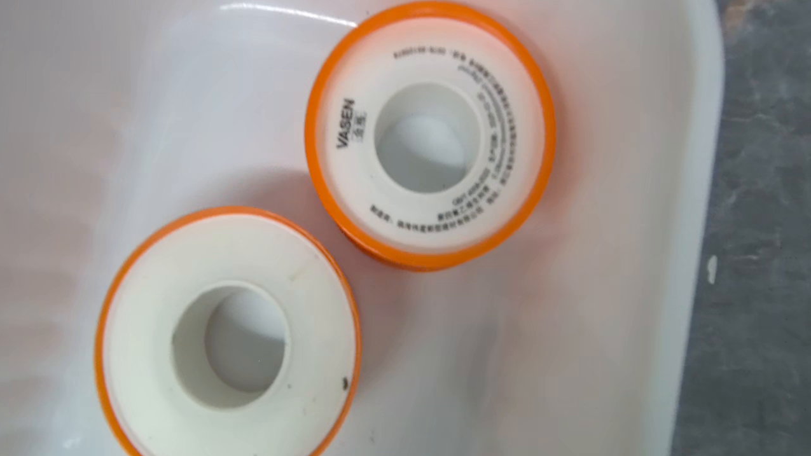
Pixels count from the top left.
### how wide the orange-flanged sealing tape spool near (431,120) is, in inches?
2.8 inches

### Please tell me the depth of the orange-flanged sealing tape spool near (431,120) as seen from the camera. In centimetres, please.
14.2 centimetres

